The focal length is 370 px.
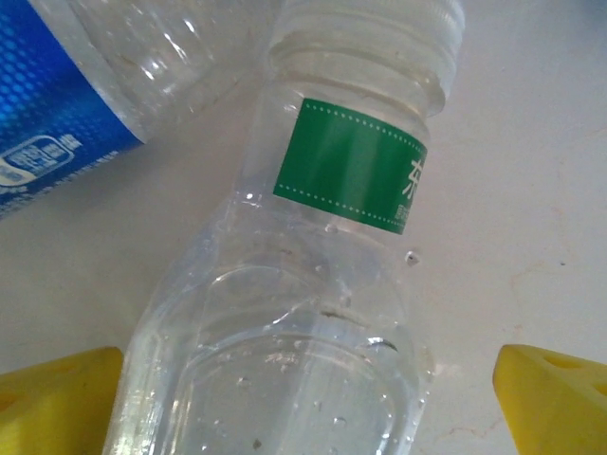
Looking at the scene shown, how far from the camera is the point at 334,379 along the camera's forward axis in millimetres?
92

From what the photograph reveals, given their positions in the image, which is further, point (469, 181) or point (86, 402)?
point (469, 181)

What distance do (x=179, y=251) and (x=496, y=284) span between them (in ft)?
0.345

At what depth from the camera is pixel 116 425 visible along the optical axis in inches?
3.46

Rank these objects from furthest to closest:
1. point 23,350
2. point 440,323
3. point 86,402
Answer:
point 440,323, point 23,350, point 86,402

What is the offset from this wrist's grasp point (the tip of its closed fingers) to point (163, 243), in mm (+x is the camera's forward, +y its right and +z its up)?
(15, -42, 30)

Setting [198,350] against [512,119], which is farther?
[512,119]

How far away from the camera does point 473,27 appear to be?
0.115 metres

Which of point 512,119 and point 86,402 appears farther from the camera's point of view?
point 512,119

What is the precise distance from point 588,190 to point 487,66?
5.7cm

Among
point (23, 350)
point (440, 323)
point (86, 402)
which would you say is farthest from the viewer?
point (440, 323)

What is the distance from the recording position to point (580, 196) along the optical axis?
129 millimetres

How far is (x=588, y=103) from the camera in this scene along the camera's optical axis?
0.412 ft

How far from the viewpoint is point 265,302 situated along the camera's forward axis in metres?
0.088

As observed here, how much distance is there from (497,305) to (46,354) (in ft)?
0.472

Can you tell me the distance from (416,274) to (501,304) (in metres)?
0.034

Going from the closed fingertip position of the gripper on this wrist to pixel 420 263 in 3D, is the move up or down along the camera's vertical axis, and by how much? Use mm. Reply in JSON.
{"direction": "up", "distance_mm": 23}

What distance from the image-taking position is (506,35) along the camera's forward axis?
0.388 ft

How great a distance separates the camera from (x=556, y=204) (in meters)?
0.128

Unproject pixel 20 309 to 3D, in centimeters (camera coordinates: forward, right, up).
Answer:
(10.4, -8.0, -2.3)

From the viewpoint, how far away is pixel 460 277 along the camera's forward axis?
0.411ft

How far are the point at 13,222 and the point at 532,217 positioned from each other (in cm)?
16.0

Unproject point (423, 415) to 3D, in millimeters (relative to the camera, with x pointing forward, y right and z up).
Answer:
(128, 41, -66)

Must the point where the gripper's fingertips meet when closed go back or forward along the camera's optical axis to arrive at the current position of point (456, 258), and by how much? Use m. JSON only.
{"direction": "forward", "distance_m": 0.031}

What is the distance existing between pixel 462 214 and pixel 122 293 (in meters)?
0.109

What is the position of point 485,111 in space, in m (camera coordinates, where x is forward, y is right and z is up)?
(0.120, 0.059, 0.037)

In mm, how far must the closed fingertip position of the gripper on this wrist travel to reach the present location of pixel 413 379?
47
